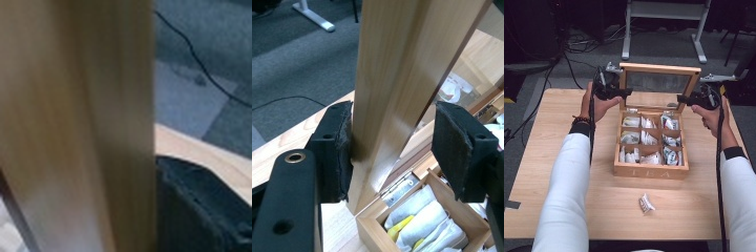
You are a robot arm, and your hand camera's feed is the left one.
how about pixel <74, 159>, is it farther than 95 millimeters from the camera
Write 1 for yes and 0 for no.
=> 0
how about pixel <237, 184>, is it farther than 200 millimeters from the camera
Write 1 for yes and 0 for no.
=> 1
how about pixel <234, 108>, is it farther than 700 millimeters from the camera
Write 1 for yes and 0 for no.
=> 1
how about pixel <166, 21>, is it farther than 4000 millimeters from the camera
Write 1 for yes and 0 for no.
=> 0
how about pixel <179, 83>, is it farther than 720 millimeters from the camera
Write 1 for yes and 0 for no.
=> 1
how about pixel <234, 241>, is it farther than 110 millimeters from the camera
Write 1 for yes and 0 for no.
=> 0
